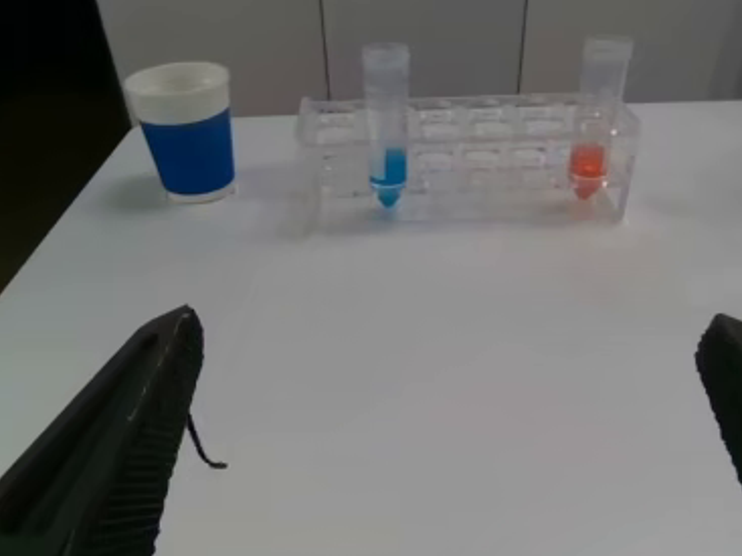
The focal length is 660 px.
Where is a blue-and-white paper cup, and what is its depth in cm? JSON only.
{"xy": [178, 94], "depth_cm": 46.3}
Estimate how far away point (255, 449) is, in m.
0.325
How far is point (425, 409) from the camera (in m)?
0.343
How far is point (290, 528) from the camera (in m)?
0.291
